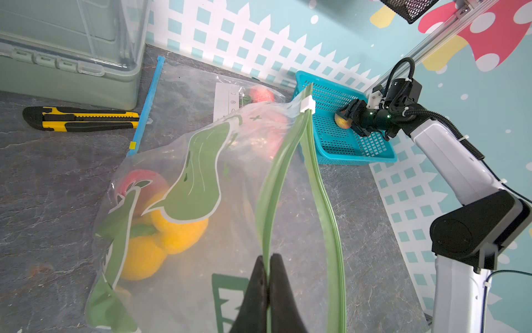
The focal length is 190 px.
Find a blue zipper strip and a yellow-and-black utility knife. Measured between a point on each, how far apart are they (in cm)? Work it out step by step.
Blue zipper strip: pixel (147, 103), depth ≈ 38.2 cm
Yellow-and-black utility knife: pixel (80, 118), depth ≈ 30.9 cm
Offset in the image plane ≈ 7.8 cm
Depth offset = 38.2 - 30.9 = 7.3 cm
Total distance = sqrt(offset in the image plane^2 + depth offset^2) = sqrt(7.8^2 + 7.3^2) = 10.7 cm
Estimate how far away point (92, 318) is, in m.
0.23
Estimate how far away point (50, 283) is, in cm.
23.4
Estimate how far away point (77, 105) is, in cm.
31.9
